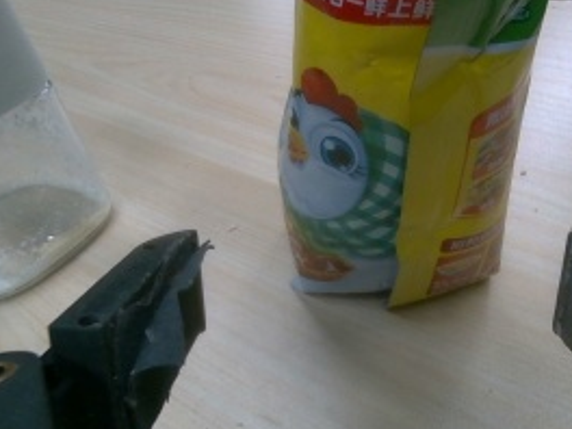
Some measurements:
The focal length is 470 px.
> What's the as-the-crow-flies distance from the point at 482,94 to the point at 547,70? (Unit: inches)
8.9 in.
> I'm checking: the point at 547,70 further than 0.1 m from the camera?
Yes.
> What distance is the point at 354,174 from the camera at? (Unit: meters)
0.113 m.
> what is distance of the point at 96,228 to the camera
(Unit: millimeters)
219 mm.
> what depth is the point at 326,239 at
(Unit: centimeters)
13.8 cm.
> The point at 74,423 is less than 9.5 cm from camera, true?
Yes.
